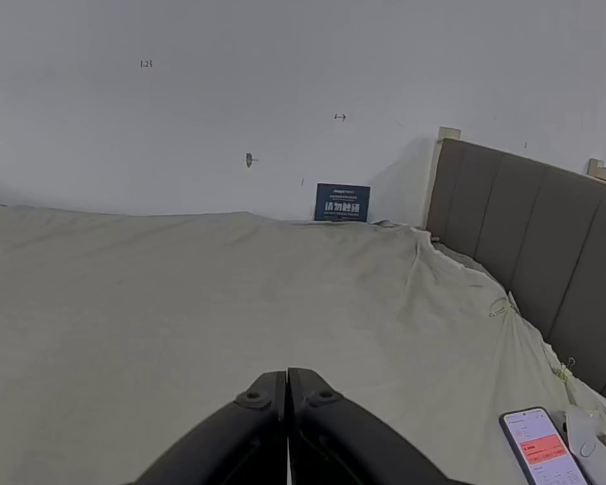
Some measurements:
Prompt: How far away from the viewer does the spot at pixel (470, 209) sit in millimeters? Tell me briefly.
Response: About 858 mm.

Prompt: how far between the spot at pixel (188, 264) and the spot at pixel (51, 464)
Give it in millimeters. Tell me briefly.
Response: I get 516 mm.

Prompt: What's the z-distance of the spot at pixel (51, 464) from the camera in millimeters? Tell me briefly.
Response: That's 285 mm.

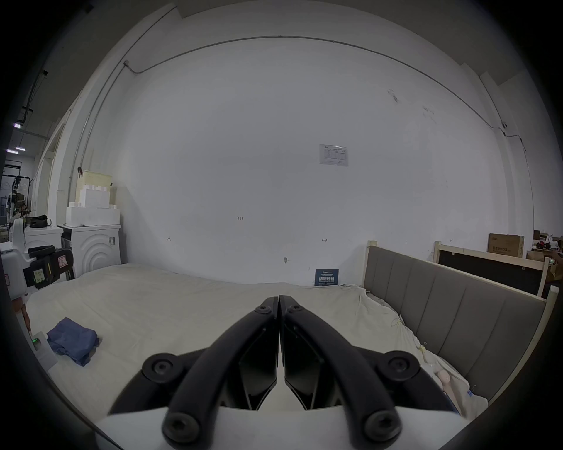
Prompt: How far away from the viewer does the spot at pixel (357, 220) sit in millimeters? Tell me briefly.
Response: About 1148 mm.

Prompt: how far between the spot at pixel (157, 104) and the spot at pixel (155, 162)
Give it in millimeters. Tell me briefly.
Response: I get 780 mm.

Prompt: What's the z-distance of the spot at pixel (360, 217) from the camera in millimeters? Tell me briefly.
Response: That's 1147 mm.

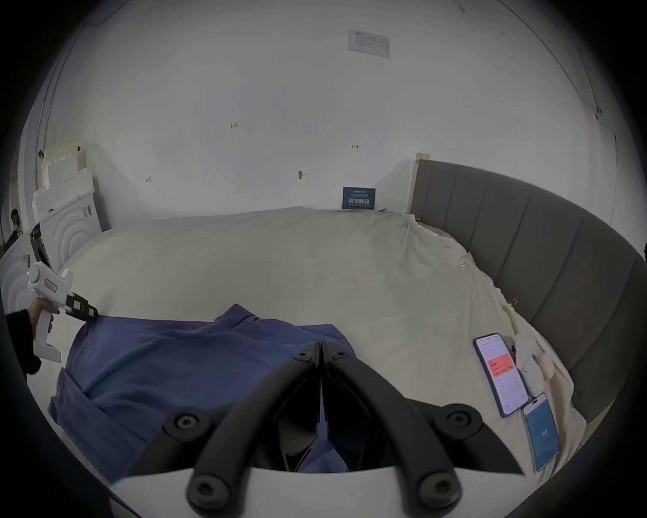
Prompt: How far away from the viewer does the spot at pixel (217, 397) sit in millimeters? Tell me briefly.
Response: About 182 mm.

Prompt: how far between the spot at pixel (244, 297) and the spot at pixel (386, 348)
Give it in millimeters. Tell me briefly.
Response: I get 289 mm.

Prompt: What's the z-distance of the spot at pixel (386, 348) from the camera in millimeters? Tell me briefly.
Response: That's 276 mm.

